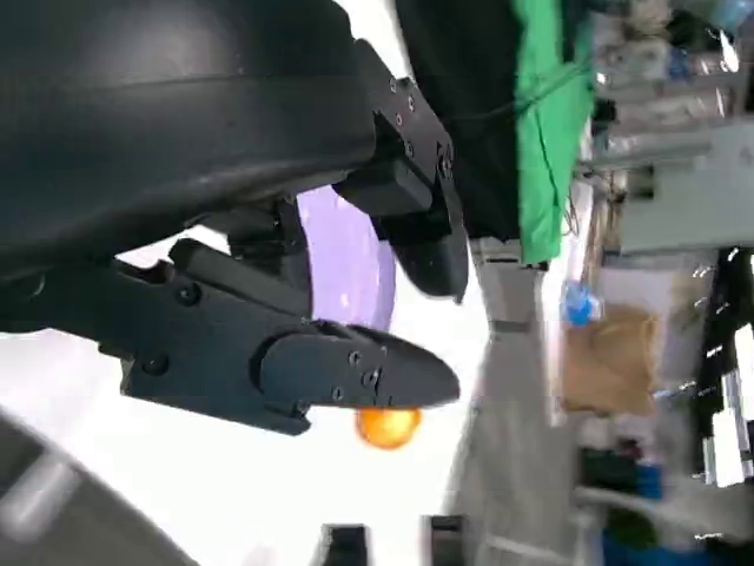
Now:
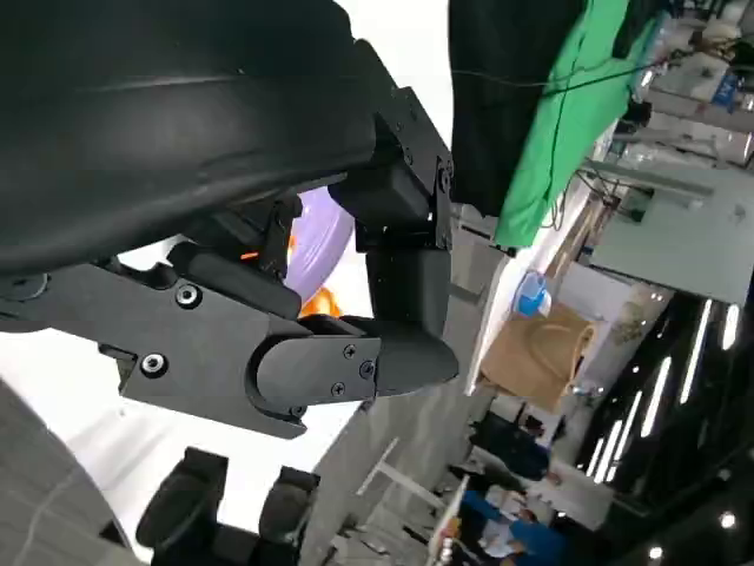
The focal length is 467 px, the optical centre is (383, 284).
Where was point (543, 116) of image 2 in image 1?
[524, 130]
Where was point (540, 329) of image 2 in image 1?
[599, 336]
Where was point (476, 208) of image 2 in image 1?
[494, 237]
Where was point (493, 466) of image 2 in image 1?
[606, 504]
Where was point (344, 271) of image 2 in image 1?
[397, 326]
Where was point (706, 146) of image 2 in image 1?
[681, 116]
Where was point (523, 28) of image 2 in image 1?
[477, 64]
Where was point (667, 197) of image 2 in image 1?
[668, 167]
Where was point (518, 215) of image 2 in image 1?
[537, 227]
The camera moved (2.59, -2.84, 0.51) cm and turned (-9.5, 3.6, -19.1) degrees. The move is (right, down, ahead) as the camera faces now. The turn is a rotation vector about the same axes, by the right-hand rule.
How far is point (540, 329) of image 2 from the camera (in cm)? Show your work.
Same point in image 1: (599, 336)
Lens distortion: small
Without the rotation = (599, 336) rotated by (9.5, -3.6, 19.1) degrees = (547, 320)
Shift in y = 320 − 329 = -9 px, too small to triangulate
Estimated depth ≈ 135.9 cm
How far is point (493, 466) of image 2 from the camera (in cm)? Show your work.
Same point in image 1: (606, 504)
Lens distortion: small
Without the rotation = (606, 504) rotated by (9.5, -3.6, 19.1) degrees = (494, 462)
Shift in y = 462 − 466 = -4 px, too small to triangulate
Estimated depth ≈ 539.3 cm
